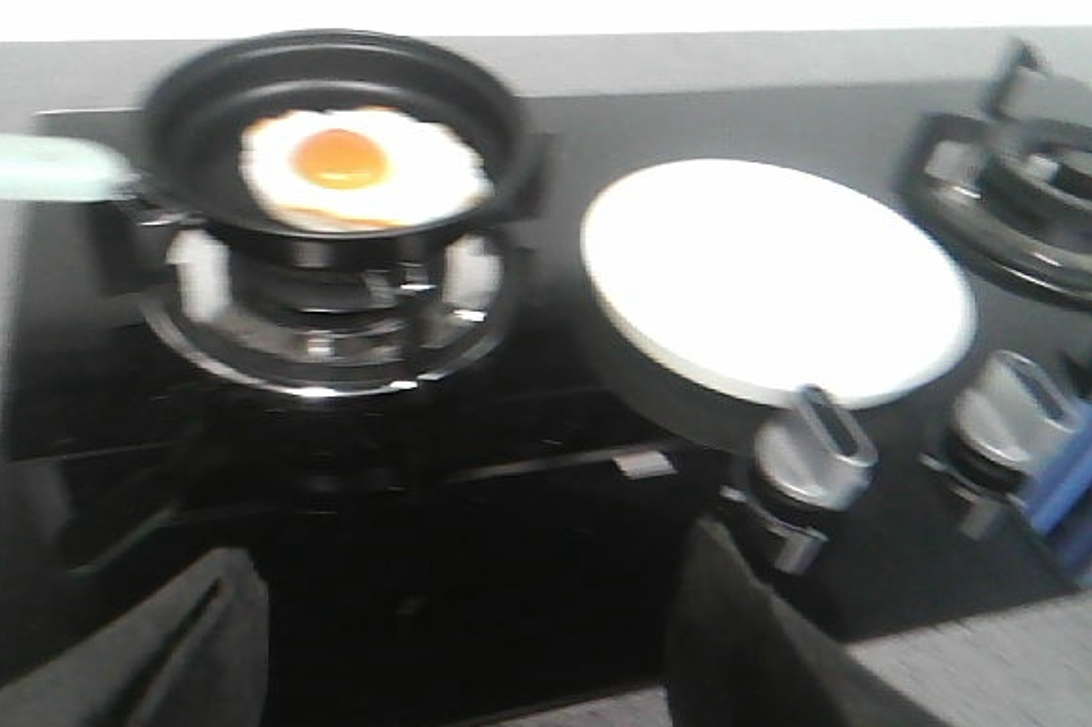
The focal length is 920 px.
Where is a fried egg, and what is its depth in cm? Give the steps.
Position in the image: (369, 169)
Opposite edges: (245, 175), (482, 163)
Apparent size = √((482 − 245)² + (175 − 163)²) = 237 px
Actual size ≈ 10.3 cm
Distance from the camera = focal length × actual size ÷ apparent size = 920 × 10.3 ÷ 237 = 40.0 cm
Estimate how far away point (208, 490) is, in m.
0.356
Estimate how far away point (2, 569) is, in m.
0.324
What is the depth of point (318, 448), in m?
0.375
